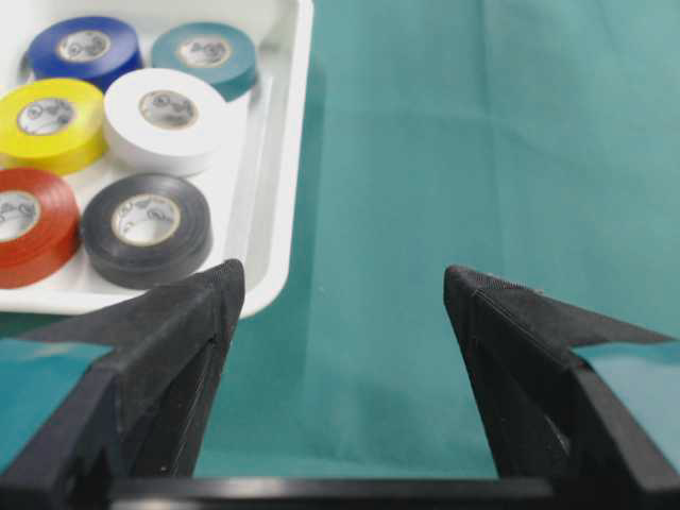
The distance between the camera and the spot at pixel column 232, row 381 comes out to 33.6 centimeters.
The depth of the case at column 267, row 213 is 37.0 centimeters.
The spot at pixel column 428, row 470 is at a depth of 31.4 centimeters.
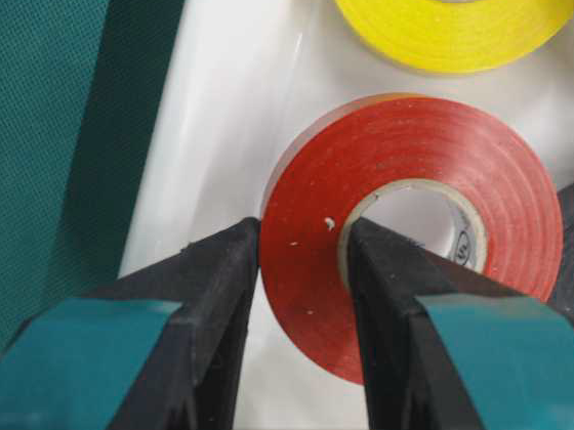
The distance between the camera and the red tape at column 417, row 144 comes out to 14.1 centimeters.
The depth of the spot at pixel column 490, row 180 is 14.1 centimeters.
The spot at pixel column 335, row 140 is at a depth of 14.2 centimeters.
